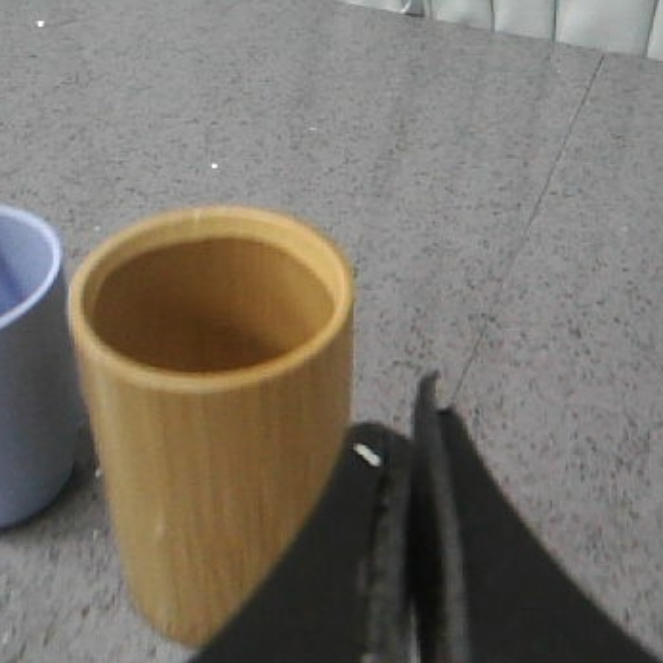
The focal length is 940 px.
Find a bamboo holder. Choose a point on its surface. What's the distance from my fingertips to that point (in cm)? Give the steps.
Where the fingertips would meet: at (413, 492), depth ≈ 11.7 cm
Bamboo holder: at (211, 314), depth ≈ 32.1 cm
Forward = object depth - fingertip depth = 32.1 - 11.7 = 20.4 cm
Right of the fingertips ≈ -6.4 cm
Down from the fingertips ≈ -0.5 cm
Straight-line distance = √(forward² + right² + down²) = √(20.4² + (-6.4)² + (-0.5)²) = 21.4 cm
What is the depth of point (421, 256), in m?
0.50
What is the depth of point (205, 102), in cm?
63.1
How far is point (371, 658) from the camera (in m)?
0.07
